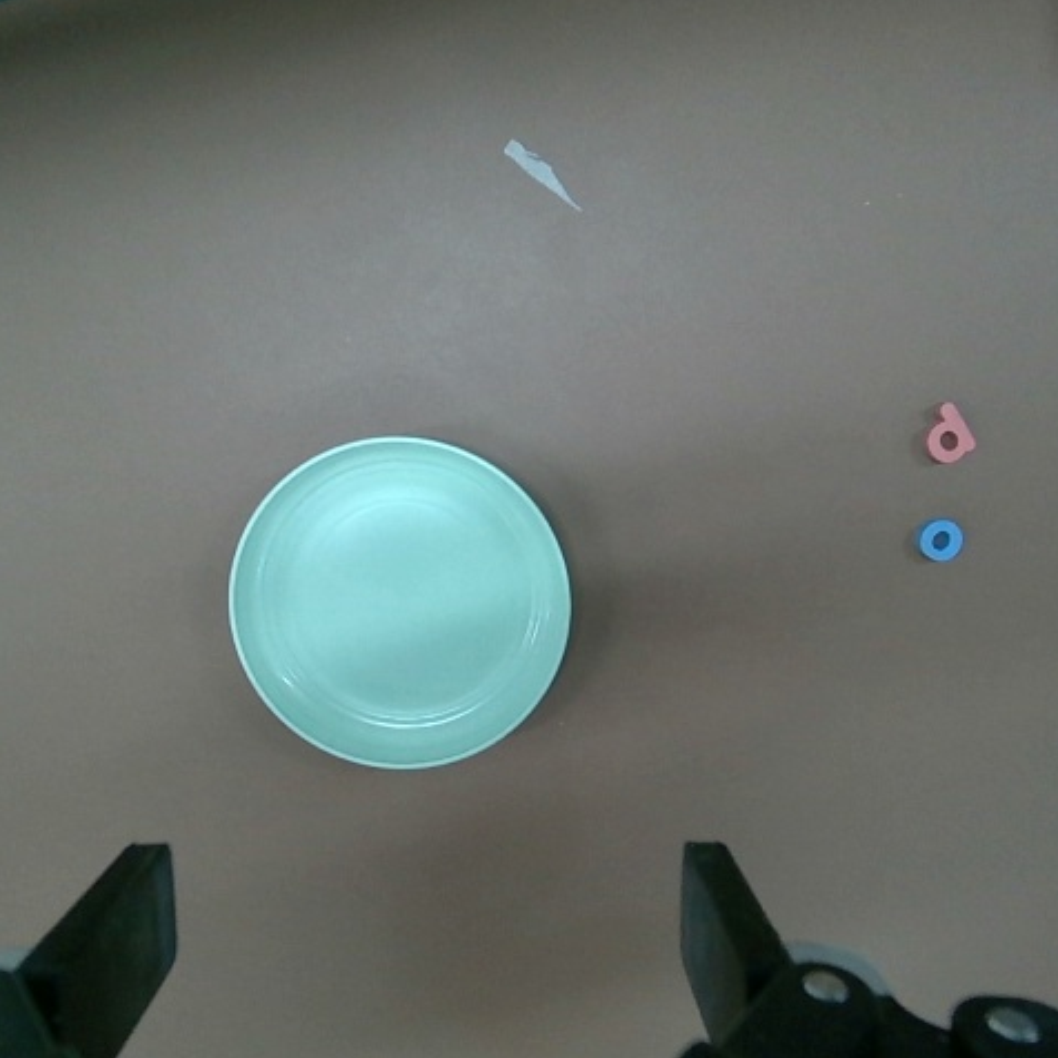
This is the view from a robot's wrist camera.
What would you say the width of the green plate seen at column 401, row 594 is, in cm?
Approx. 19.8 centimeters.
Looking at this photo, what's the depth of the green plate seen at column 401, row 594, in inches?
Approx. 20.4 inches.
